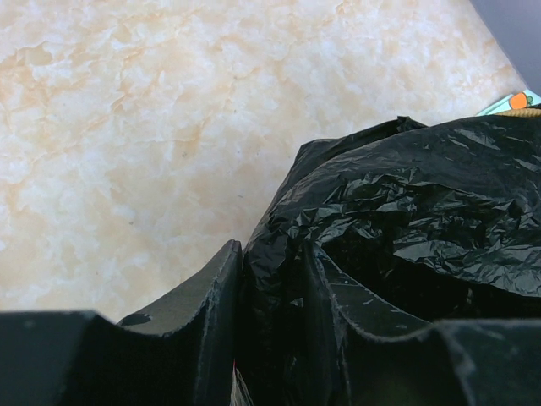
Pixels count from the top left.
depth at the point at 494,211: 15.5 cm
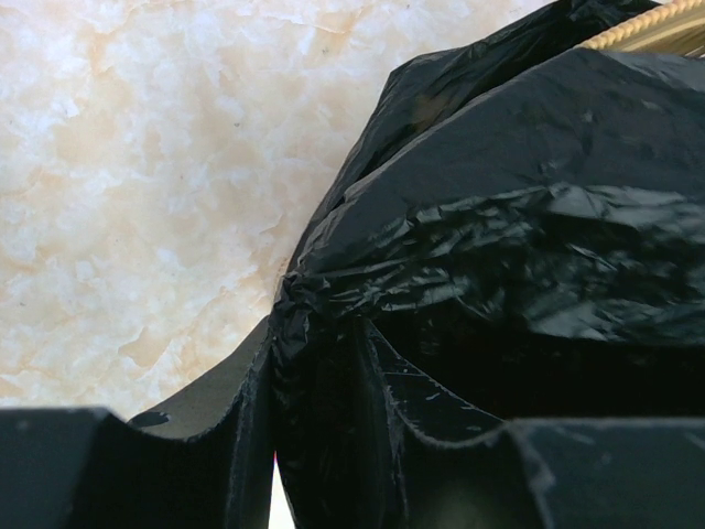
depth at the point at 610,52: 13.5 cm
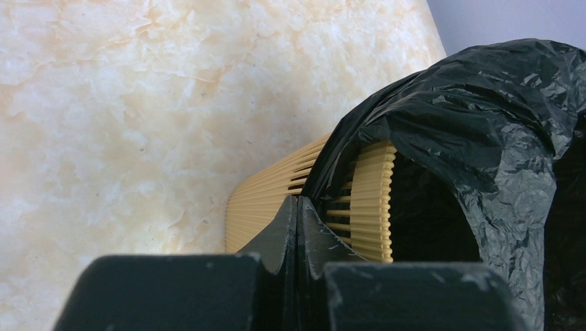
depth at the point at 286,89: 44.0 cm
